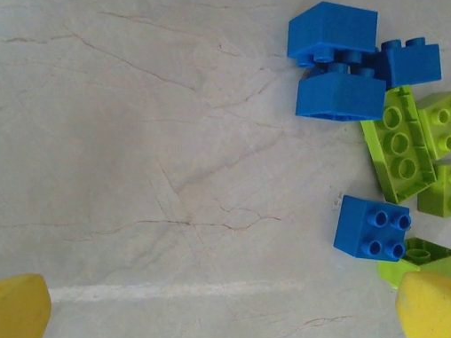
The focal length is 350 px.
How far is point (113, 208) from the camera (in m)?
0.165
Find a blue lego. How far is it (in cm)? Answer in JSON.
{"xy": [371, 227], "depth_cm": 18.6}
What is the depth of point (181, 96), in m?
0.171
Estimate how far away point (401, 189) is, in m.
0.204
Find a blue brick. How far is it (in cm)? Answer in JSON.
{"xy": [336, 94], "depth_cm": 16.1}
